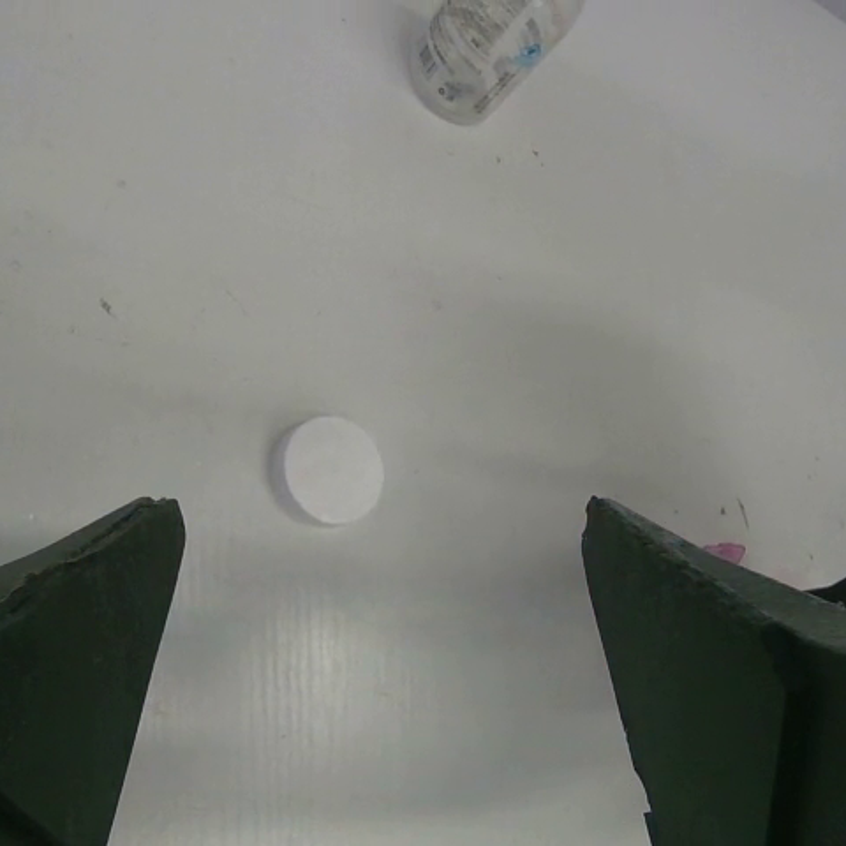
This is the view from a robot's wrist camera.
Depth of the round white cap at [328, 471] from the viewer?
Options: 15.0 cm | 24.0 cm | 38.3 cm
24.0 cm
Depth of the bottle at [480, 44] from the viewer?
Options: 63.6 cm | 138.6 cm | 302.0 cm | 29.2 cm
29.2 cm
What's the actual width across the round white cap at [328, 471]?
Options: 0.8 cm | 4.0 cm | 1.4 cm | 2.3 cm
4.0 cm
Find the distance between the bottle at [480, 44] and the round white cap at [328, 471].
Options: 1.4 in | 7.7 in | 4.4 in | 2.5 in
7.7 in
